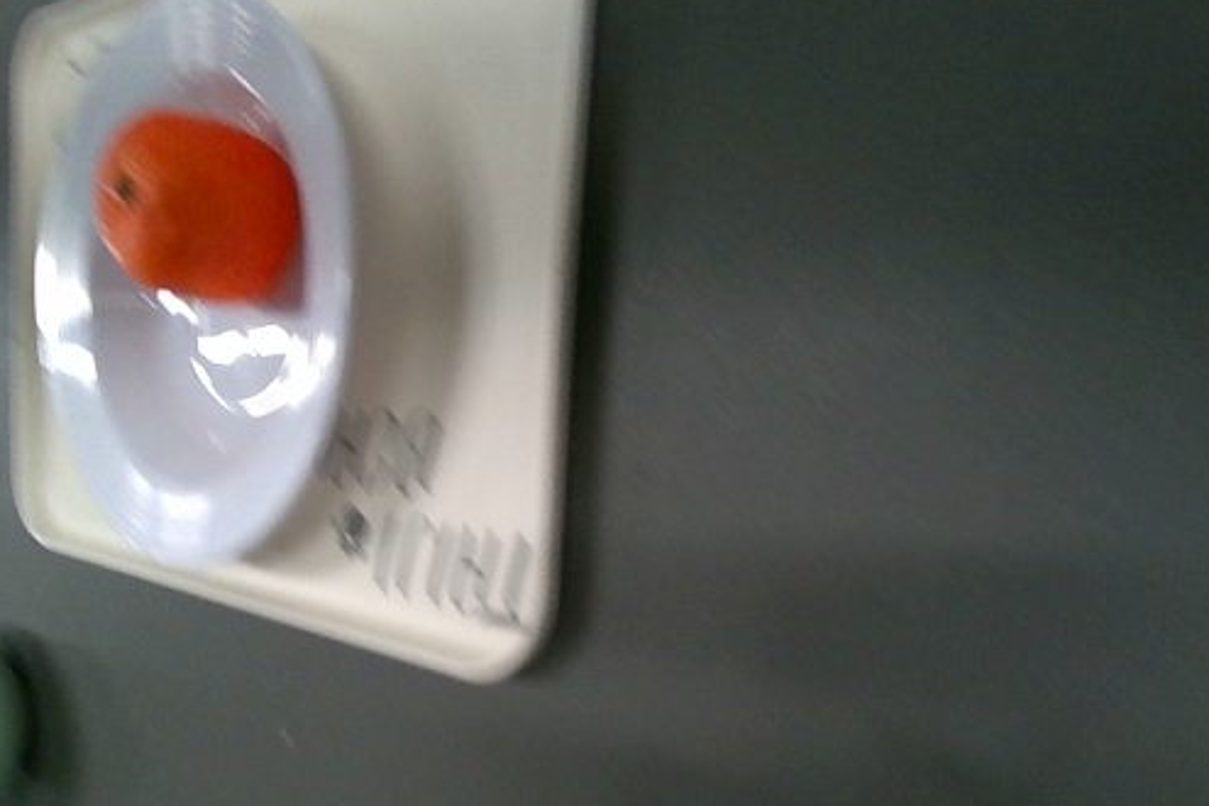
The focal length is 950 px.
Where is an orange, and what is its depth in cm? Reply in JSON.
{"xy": [199, 203], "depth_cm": 33.5}
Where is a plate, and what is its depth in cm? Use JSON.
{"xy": [199, 465], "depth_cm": 42.1}
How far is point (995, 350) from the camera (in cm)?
22.8
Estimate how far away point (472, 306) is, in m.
0.323
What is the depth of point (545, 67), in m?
0.301
